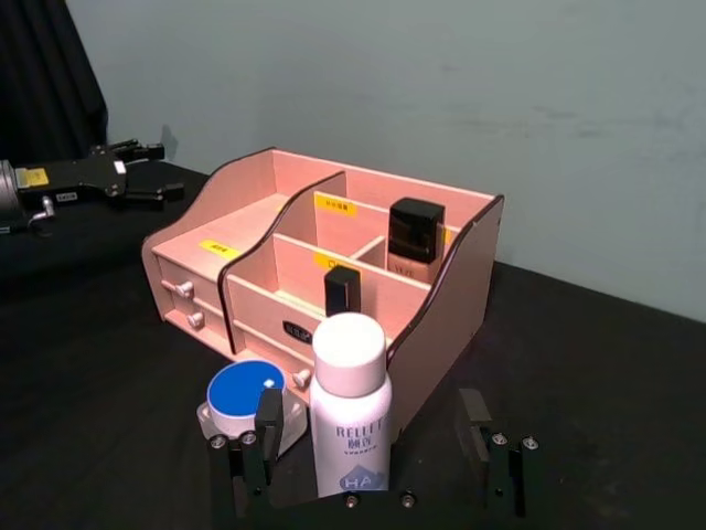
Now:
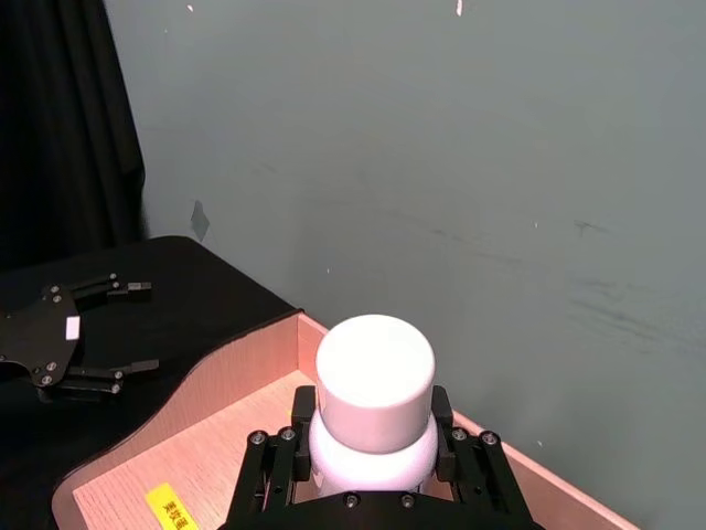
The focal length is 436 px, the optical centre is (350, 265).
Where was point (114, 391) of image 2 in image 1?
[159, 198]
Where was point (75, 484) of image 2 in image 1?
[152, 244]
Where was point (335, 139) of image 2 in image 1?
[279, 41]
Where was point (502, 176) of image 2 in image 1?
[396, 43]
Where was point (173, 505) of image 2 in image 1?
[216, 245]
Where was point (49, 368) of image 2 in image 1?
[113, 187]
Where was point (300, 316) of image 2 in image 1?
[273, 151]
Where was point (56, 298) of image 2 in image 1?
[102, 152]
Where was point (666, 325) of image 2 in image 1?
[500, 119]
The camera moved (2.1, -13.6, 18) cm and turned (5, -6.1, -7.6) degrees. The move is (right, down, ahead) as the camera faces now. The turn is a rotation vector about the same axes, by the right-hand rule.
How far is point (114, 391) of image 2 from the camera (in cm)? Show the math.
Same point in image 1: (159, 198)
Lens distortion: small
Without the rotation = (159, 198) rotated by (-5, 6.1, 7.6) degrees = (221, 218)
Shift in y = 218 - 391 = -173 px
Pixels from centre = 218 - 265 = -47 px
Depth = (focal length × move down - pixels from centre × move ahead) / shift = (436 × (-13.6) - (-47) × 18) / (-173) = (-5929.6 - (-846)) / (-173) = -5083.6 / (-173) = 29.4 cm
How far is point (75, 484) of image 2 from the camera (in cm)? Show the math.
Same point in image 1: (152, 244)
Lens distortion: small
Without the rotation = (152, 244) rotated by (-5, 6.1, 7.6) degrees = (208, 260)
Shift in y = 260 - 484 = -224 px
Pixels from centre = 260 - 265 = -5 px
Depth = (focal length × move down - pixels from centre × move ahead) / shift = (436 × (-13.6) - (-5) × 18) / (-224) = (-5929.6 - (-90)) / (-224) = -5839.6 / (-224) = 26.1 cm
